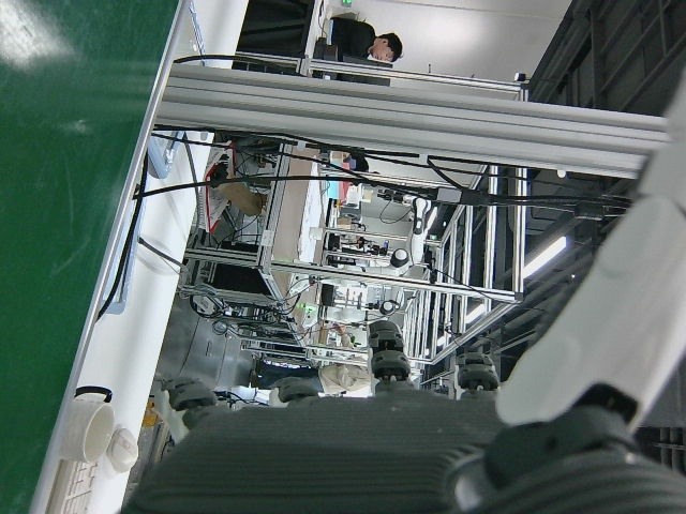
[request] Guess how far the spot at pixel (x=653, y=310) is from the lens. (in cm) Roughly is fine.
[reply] 9 centimeters
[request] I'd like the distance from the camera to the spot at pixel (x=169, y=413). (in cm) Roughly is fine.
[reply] 19 centimeters
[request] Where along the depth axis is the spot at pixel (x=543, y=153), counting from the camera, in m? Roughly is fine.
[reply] 0.51 meters
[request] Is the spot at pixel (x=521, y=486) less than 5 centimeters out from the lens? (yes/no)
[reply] no
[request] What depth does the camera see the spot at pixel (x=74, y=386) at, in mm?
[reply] 300 millimeters
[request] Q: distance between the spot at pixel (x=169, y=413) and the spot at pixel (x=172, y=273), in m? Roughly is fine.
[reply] 1.02 meters
